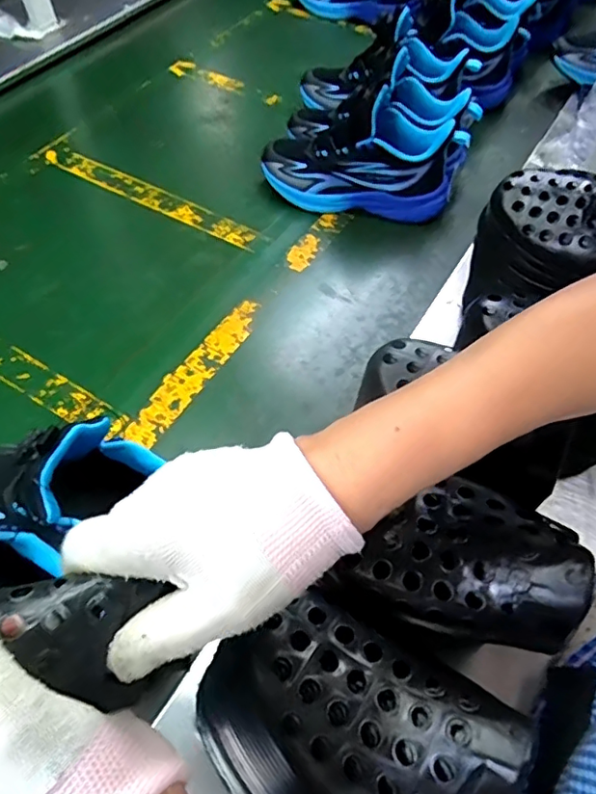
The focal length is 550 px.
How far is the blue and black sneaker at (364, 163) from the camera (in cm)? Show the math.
Edges: (265, 147), (458, 168)
Actual size parallel to the image plane ≈ 24.9 cm
Size in pixels = √((458 − 265)² + (168 − 147)²) = 194 px
Distance from the camera = focal length × actual size / size in pixels = 550 × 24.9 / 194 = 70.6 cm
